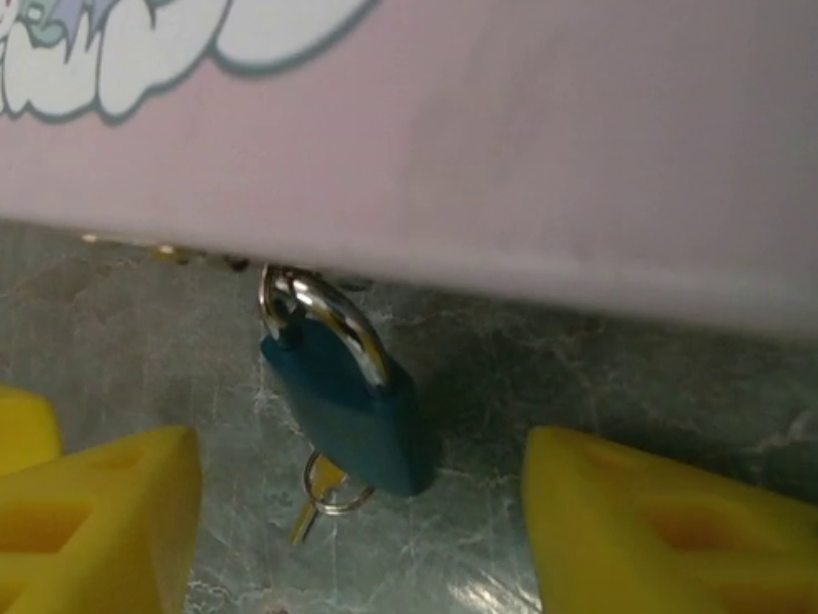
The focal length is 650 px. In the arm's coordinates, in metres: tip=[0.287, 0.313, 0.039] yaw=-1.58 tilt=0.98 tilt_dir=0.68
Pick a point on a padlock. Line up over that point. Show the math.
Padlock: pixel (353, 401)
Spot straight below the gripper: (384, 455)
Error right in the picture ≈ 0.001 m
Error up in the picture ≈ 0.008 m
Picture right, in the arm's axes = (cos(yaw), sin(yaw)) = (cos(-1.58), sin(-1.58)) = (-0.009, -1.000)
Picture up, in the arm's axes = (-sin(yaw), cos(yaw)) = (1.000, -0.009)
Move = error right × picture right + error up × picture up = 0.001 × (-0.009, -1.000) + 0.008 × (1.000, -0.009) = (0.008, -0.001) m
Target = tip + move = (0.287, 0.313) + (0.008, -0.001) = (0.295, 0.312) m
Distance to move = √(0.008² + (-0.001)²) = 0.008 m
Lined up already (within 0.02 m)? 0.008 < 0.02, so yes
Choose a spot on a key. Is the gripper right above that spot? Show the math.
Key: pixel (324, 486)
Spot straight below the gripper: (384, 455)
Error right in the picture ≈ -0.034 m
Error up in the picture ≈ -0.010 m
Picture right, in the arm's axes = (cos(yaw), sin(yaw)) = (cos(-1.58), sin(-1.58)) = (-0.009, -1.000)
Picture up, in the arm's axes = (-sin(yaw), cos(yaw)) = (1.000, -0.009)
Move = error right × picture right + error up × picture up = -0.034 × (-0.009, -1.000) + (-0.010) × (1.000, -0.009) = (-0.010, 0.034) m
Target = tip + move = (0.287, 0.313) + (-0.010, 0.034) = (0.277, 0.347) m
Distance to move = √((-0.010)² + 0.034²) = 0.035 m
Lined up (within 0.02 m)? 0.035 ≥ 0.02, so no
